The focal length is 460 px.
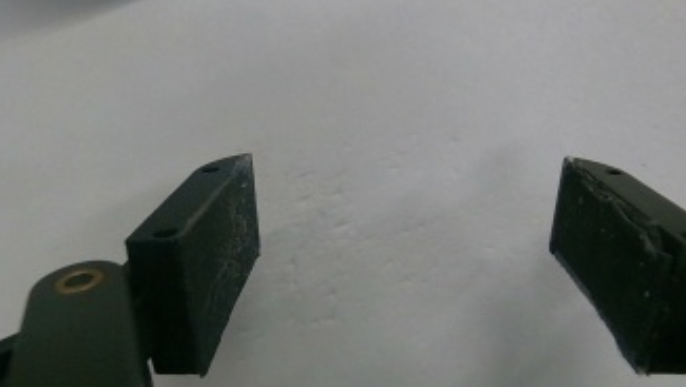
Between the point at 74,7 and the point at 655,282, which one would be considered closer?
the point at 655,282

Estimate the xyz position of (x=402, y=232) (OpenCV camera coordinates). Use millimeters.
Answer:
(16, 11, 123)

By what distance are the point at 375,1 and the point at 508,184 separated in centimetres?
7.7

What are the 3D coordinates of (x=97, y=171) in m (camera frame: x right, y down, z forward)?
(-0.070, -0.006, 0.135)

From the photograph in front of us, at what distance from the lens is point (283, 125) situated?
13.8cm

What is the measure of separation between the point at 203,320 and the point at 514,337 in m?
0.07

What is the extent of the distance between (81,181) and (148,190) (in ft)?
0.06

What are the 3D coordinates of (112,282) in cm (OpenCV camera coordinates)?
(-3.6, 1.4, 7.3)

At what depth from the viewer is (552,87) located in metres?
0.14

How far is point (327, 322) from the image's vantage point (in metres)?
0.12

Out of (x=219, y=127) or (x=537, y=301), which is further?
(x=219, y=127)

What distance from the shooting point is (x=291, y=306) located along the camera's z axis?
0.12 metres

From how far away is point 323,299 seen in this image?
4.63 inches

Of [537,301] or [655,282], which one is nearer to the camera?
[655,282]

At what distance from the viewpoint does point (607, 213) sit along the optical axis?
0.272ft

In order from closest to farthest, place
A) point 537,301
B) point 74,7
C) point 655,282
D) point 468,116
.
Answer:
point 655,282 < point 537,301 < point 468,116 < point 74,7

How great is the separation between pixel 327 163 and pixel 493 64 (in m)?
0.06

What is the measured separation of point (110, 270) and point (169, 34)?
0.10m

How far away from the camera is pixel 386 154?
0.13 m

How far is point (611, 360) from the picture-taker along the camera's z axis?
0.356 feet

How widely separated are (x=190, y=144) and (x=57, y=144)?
0.127 ft

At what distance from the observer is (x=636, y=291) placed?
0.07 metres

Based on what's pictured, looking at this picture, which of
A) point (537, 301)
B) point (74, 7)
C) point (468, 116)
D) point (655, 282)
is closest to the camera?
point (655, 282)
